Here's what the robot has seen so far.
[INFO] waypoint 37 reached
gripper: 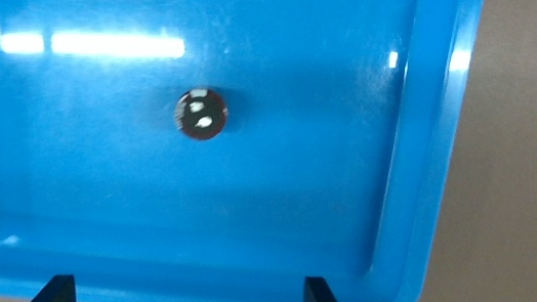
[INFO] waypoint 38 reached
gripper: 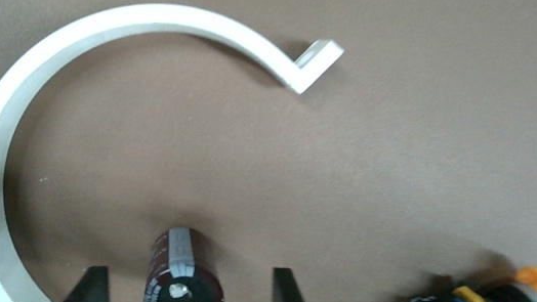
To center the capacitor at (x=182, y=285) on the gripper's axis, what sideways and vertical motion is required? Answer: 0.1 centimeters to the left and 1.6 centimeters up
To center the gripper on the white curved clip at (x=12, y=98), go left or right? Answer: left
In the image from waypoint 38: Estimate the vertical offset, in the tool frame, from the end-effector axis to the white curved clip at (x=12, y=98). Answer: 8.3 centimeters up
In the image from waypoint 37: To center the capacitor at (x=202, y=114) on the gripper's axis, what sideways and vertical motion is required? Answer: 0.3 centimeters to the right and 7.7 centimeters up
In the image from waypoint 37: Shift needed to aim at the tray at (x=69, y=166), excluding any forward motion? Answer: 9.5 centimeters to the left and 3.9 centimeters up
